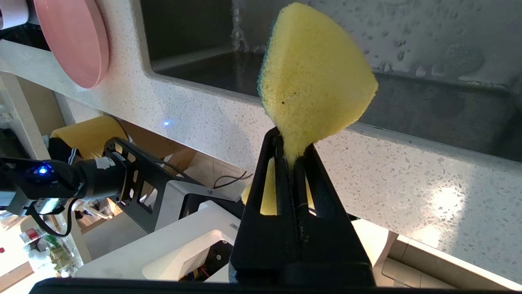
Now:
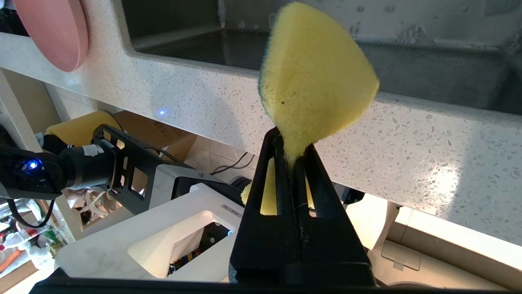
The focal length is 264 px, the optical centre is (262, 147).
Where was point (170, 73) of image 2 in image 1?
[188, 97]
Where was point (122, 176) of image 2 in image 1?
[131, 189]
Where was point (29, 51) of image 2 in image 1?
[48, 64]
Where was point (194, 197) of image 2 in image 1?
[203, 215]
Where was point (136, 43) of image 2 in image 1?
[155, 64]
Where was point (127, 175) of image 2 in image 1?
[137, 188]
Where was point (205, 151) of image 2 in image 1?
[208, 160]
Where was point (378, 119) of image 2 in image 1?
[391, 158]
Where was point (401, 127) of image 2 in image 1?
[413, 167]
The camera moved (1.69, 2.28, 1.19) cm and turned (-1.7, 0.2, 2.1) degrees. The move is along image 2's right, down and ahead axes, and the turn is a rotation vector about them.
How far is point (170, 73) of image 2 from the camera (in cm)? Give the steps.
In image 1: (188, 97)
Lens distortion: small
Without the rotation = (188, 97) rotated by (1.7, -0.2, -2.1) degrees = (185, 92)
Parallax in y = 92 - 73 = 19 px
Pixels from centre = 92 - 147 = -55 px
Depth = (focal length * move down - pixels from centre * move ahead) / parallax = (264 * 2.28 - (-55) * 1.19) / 19 = (601.92 - (-65.45)) / 19 = 667.37 / 19 = 35.1 cm
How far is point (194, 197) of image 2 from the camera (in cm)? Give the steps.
In image 1: (203, 215)
Lens distortion: small
Without the rotation = (203, 215) rotated by (1.7, -0.2, -2.1) degrees = (205, 209)
Parallax in y = 209 - 197 = 12 px
Pixels from centre = 209 - 147 = 62 px
Depth = (focal length * move down - pixels from centre * move ahead) / parallax = (264 * 2.28 - 62 * 1.19) / 12 = (601.92 - 73.78) / 12 = 528.14 / 12 = 44.0 cm
